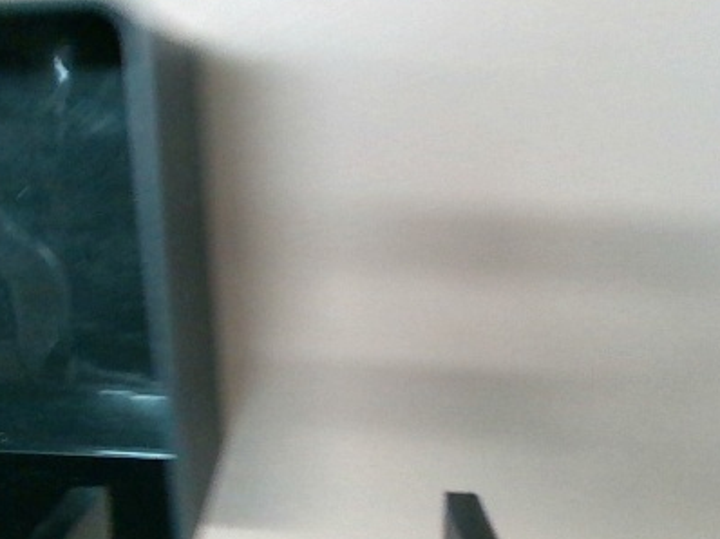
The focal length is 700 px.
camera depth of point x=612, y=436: 36.3 cm.
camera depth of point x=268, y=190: 33.8 cm.
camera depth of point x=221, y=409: 36.9 cm.
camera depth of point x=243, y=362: 36.2 cm.
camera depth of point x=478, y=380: 35.8 cm.
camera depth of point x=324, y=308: 35.2 cm.
